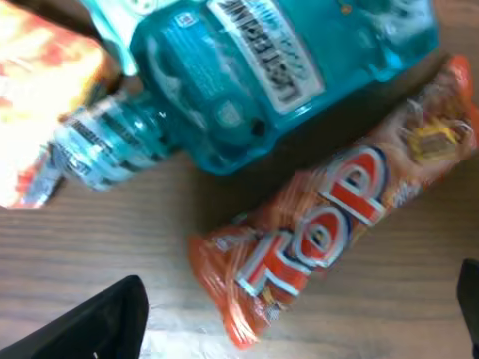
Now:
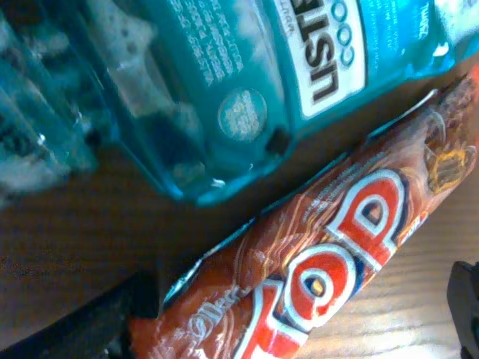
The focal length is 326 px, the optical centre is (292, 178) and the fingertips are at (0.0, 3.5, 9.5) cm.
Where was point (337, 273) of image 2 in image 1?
[332, 226]
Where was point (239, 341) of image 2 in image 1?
[250, 260]
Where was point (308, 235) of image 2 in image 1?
[306, 198]
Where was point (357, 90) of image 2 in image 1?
[319, 93]
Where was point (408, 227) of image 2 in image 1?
[392, 189]
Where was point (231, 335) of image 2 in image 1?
[244, 255]
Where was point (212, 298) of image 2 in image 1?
[234, 232]
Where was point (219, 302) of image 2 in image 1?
[239, 235]
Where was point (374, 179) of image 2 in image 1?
[354, 155]
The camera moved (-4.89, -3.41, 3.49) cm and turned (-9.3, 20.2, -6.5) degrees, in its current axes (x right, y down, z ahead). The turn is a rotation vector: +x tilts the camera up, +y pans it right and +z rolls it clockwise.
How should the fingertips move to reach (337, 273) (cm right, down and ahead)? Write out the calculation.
In image 1: (332, 226)
Lens distortion: small
With the camera's turn undone = (332, 226) rotated by (9.3, -20.2, 6.5) degrees = (213, 170)
Shift in x = 213 - 337 = -124 px
Pixels from centre = 213 - 292 = -79 px
Depth = (focal length × move right - pixels from centre × move ahead) / shift = (326 × (-4.89) - (-79) × 3.49) / (-124) = (-1594.14 - (-275.71)) / (-124) = -1318.43 / (-124) = 10.6 cm
Right of the camera = (x - centre x) × depth / focal length = (337 - 292) × 10.6 / 326 = 1.5 cm
Down from the camera = (y - centre y) × depth / focal length = (273 - 178) × 10.6 / 326 = 3.1 cm
From the fingertips = (right, down, depth) - fingertips = (1.5, 3.1, 10.6) - (0.0, 3.5, 9.5) = (1.5, -0.4, 1.1) cm
Is that point where the fingertips would close? maybe
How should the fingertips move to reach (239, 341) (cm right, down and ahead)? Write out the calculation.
In image 1: (250, 260)
Lens distortion: small
With the camera's turn undone = (250, 260) rotated by (9.3, -20.2, 6.5) degrees = (118, 199)
Shift in y = 199 - 341 = -142 px
Pixels from centre = 199 - 178 = 21 px
Depth = (focal length × move down - pixels from centre × move ahead) / shift = (326 × (-3.41) - 21 × 3.49) / (-142) = (-1111.66 - 73.29) / (-142) = -1184.95 / (-142) = 8.3 cm
Right of the camera = (x - centre x) × depth / focal length = (239 - 292) × 8.3 / 326 = -1.3 cm
Down from the camera = (y - centre y) × depth / focal length = (341 - 178) × 8.3 / 326 = 4.2 cm
From the fingertips = (right, down, depth) - fingertips = (-1.3, 4.2, 8.3) - (0.0, 3.5, 9.5) = (-1.3, 0.7, -1.2) cm
Is that point where the fingertips would close? yes
